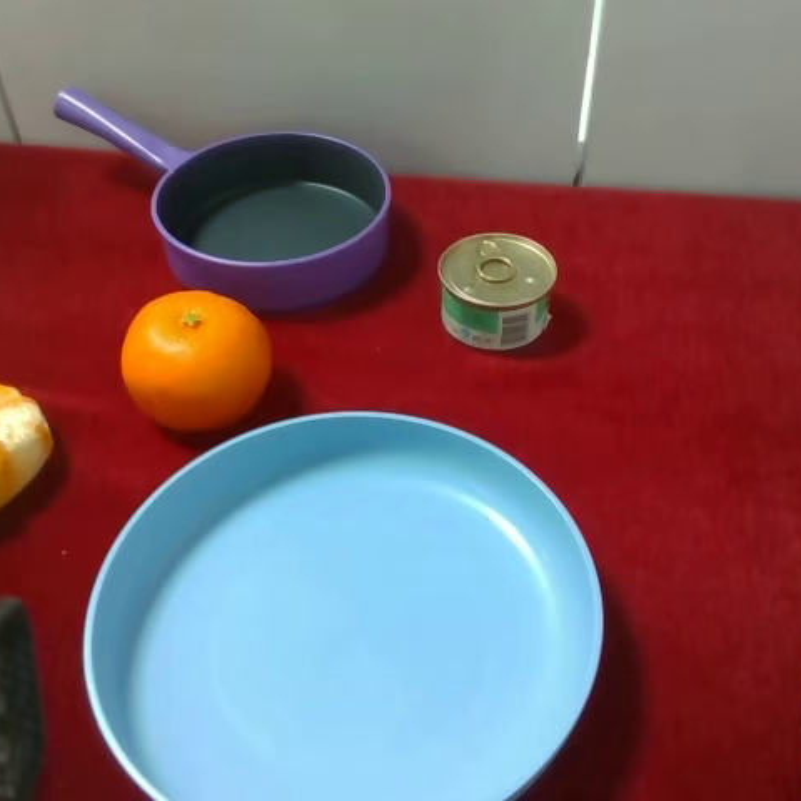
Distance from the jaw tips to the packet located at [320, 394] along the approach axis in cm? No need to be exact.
I can't spot any packet.
